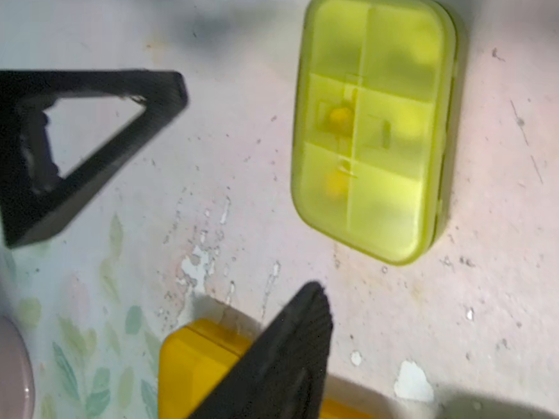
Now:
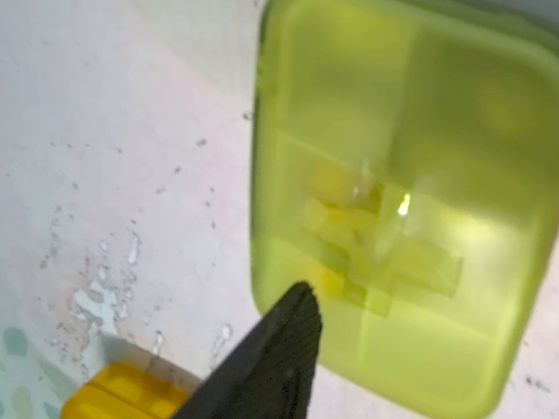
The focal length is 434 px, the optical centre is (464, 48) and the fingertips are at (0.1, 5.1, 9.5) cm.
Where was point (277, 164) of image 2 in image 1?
[309, 96]
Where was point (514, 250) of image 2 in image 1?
[425, 126]
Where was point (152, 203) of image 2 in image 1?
[241, 170]
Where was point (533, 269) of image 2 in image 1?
[436, 136]
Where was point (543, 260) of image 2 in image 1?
[442, 131]
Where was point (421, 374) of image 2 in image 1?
[382, 227]
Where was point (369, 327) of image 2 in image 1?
[352, 192]
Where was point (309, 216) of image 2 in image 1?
[321, 115]
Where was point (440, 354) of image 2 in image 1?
[391, 208]
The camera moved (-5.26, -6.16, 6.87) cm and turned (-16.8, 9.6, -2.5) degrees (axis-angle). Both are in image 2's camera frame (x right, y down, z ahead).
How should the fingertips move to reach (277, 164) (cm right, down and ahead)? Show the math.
In image 1: (309, 96)
Lens distortion: small
Without the rotation = (309, 96) rotated by (16.8, -9.6, 2.5) degrees = (218, -43)
Shift in y = -43 − 164 = -207 px
Pixels from centre = -43 − 48 = -91 px
Depth = (focal length × move down − pixels from centre × move ahead) ÷ shift = (434 × (-6.16) − (-91) × 6.87) ÷ (-207) = (-2673.44 − (-625.17)) ÷ (-207) = -2048.27 ÷ (-207) = 9.9 cm
Right of the camera = (x − centre x) × depth ÷ focal length = (277 − 464) × 9.9 ÷ 434 = -4.3 cm
Down from the camera = (y − centre y) × depth ÷ focal length = (164 − 48) × 9.9 ÷ 434 = 2.6 cm
Offset = (right, down, depth) − fingertips = (-4.3, 2.6, 9.9) − (0.1, 5.1, 9.5) = (-4.4, -2.5, 0.4) cm
Would closing now pinch that exact spot? no
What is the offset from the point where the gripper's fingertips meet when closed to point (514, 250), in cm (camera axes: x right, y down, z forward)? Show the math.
In image 1: (425, 126)
Lens distortion: small
Without the rotation = (425, 126) rotated by (16.8, -9.6, 2.5) degrees = (349, -6)
Shift in y = -6 − 250 = -256 px
Pixels from centre = -6 − 48 = -54 px
Depth = (focal length × move down − pixels from centre × move ahead) ÷ shift = (434 × (-6.16) − (-54) × 6.87) ÷ (-256) = (-2673.44 − (-370.98)) ÷ (-256) = -2302.46 ÷ (-256) = 9.0 cm
Right of the camera ≈ 1.0 cm
Down from the camera ≈ 3.9 cm
Offset = (right, down, depth) − fingertips = (1.0, 3.9, 9.0) − (0.1, 5.1, 9.5) = (0.9, -1.2, -0.5) cm
Would closing now pinch that exact spot? maybe
